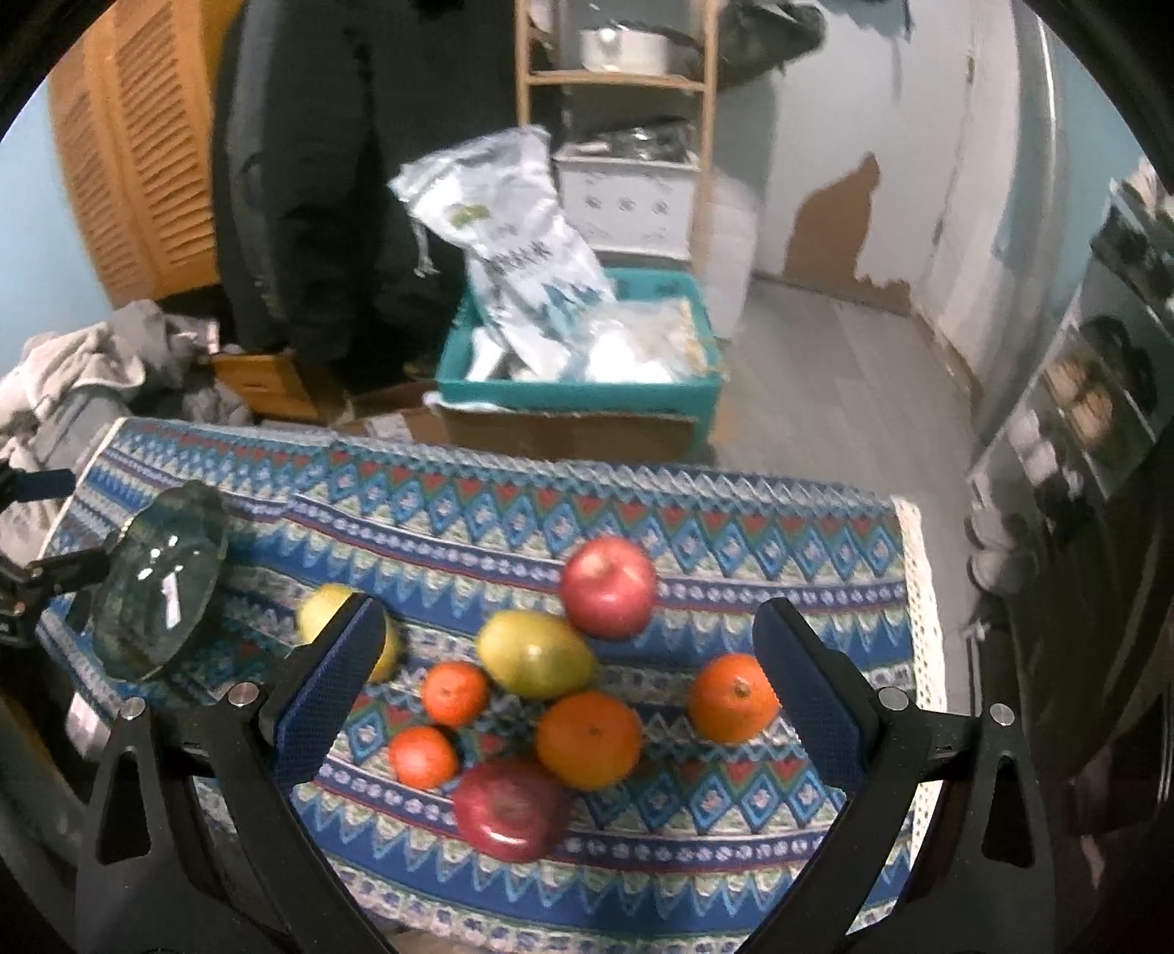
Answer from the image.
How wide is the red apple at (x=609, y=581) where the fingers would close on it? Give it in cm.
Approximately 7 cm
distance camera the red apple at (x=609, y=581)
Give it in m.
Approximately 0.29 m
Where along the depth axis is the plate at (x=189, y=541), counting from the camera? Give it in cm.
Approximately 38 cm
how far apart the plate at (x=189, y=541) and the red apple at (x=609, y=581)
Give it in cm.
Approximately 47 cm
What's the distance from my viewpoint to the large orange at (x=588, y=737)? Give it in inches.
Approximately 9 in
